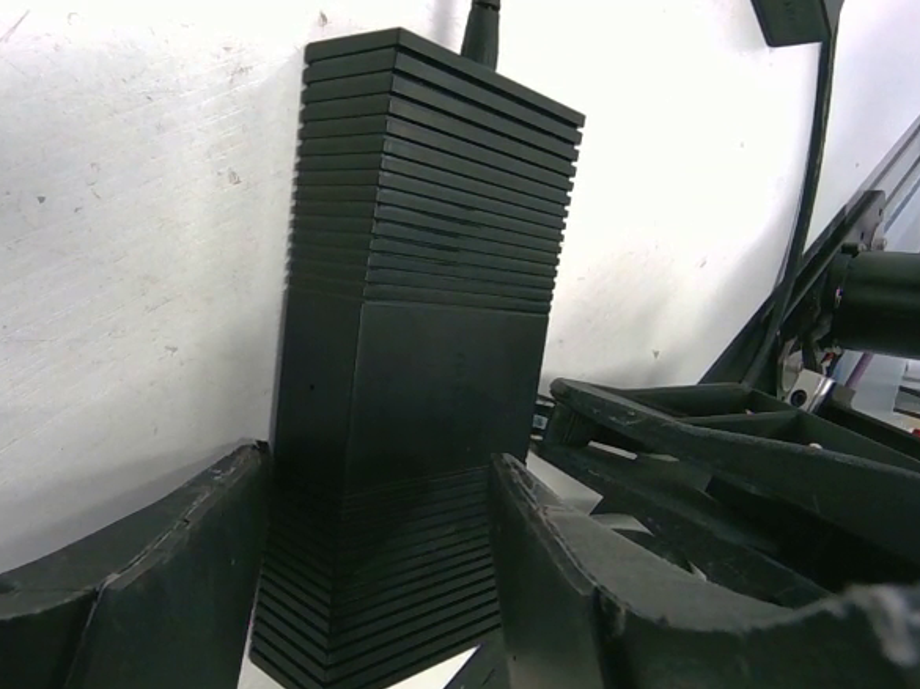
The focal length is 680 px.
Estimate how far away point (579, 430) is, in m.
0.210
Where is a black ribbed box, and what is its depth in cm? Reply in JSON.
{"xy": [437, 153], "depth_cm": 13.6}
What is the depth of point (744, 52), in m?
0.285
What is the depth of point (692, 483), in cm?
21.4
